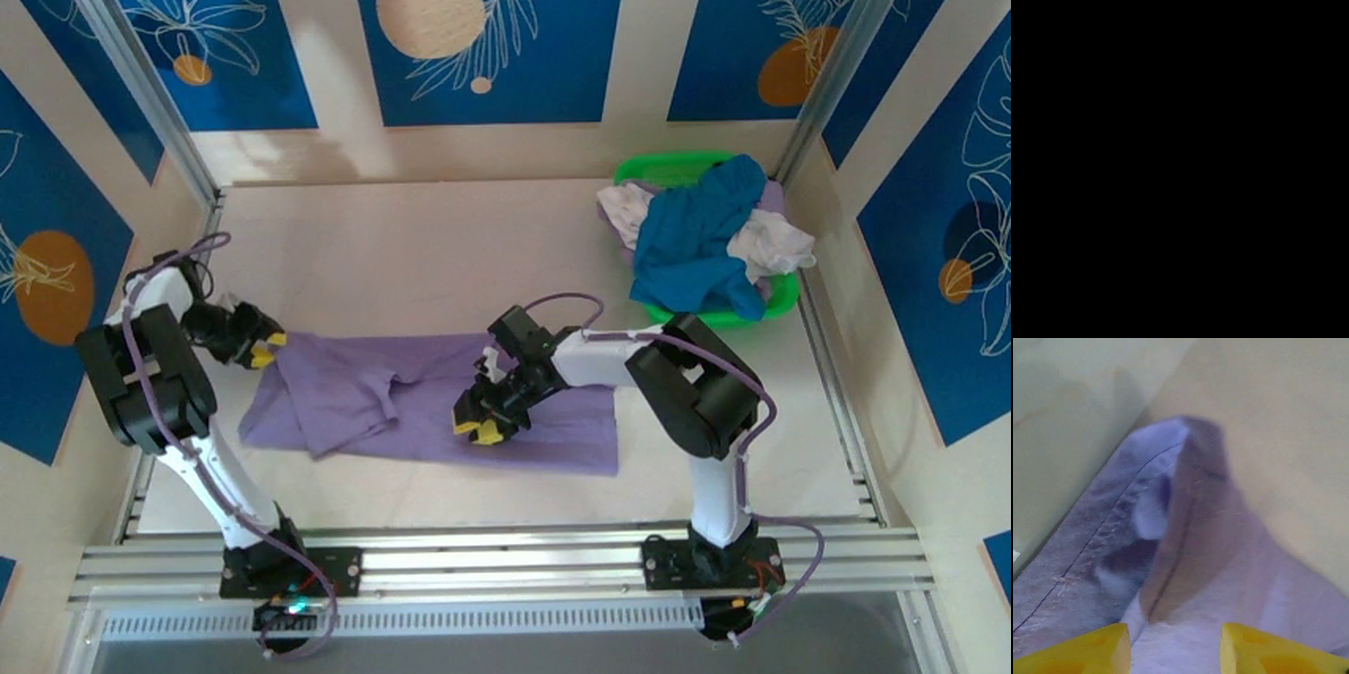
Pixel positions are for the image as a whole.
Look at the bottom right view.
From the end effector fingertips to the cloth @ (1234, 571) it is 7.6 cm.
